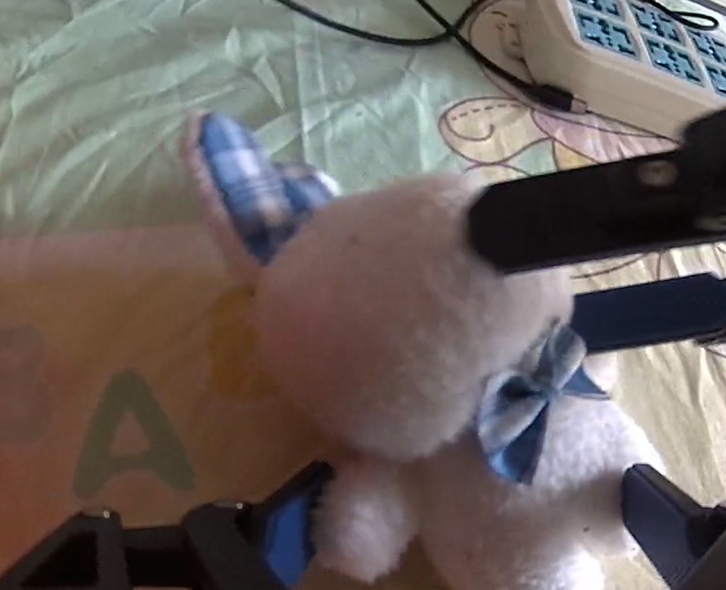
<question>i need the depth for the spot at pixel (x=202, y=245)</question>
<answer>0.193 m</answer>
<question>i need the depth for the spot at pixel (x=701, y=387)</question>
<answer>0.201 m</answer>
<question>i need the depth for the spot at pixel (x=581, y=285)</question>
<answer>0.216 m</answer>
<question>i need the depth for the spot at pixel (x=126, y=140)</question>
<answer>0.211 m</answer>
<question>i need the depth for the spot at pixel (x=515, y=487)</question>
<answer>0.127 m</answer>
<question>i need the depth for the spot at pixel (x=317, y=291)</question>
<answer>0.119 m</answer>
